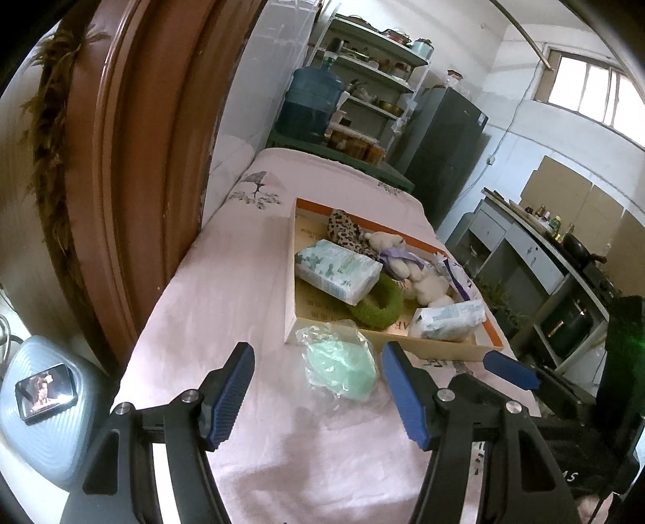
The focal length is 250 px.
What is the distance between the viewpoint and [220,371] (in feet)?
0.30

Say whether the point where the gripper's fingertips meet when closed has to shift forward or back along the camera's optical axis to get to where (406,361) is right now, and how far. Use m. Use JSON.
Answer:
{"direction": "back", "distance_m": 0.033}

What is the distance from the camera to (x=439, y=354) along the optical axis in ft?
0.78

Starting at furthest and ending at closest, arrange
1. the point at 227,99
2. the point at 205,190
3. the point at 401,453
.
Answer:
the point at 205,190 > the point at 227,99 > the point at 401,453

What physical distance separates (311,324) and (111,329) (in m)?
0.30

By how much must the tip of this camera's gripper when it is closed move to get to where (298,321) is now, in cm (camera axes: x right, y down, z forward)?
(-1.6, -0.6, 4.8)

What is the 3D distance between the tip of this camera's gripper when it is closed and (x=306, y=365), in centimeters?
6.3

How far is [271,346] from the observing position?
18.9cm

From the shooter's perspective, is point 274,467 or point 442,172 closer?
point 274,467

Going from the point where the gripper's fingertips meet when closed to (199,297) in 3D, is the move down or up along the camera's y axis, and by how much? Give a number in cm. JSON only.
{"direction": "up", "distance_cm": 2.1}

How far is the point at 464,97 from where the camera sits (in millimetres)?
1473

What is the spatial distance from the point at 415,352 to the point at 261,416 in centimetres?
15.8

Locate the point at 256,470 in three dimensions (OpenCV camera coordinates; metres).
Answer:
(-0.038, 0.114, 0.114)

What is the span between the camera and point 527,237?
3.307 feet

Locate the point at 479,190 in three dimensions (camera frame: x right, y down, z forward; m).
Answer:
(1.567, -0.898, 1.961)

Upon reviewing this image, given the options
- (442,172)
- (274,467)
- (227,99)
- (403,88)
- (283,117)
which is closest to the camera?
(274,467)

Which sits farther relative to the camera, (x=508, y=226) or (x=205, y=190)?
(x=508, y=226)

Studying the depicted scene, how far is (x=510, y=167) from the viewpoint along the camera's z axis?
1.57 m

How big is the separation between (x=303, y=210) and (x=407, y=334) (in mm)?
225

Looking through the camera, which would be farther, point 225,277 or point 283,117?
point 283,117

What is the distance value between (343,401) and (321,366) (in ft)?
0.12

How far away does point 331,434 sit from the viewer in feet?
0.49

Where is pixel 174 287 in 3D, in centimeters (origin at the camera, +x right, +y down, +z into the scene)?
(-13.0, 0.5, 19.3)

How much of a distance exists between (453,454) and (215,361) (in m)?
0.16

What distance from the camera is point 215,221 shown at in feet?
0.95

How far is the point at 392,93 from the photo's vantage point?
1.86 meters

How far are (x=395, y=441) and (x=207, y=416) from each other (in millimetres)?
156
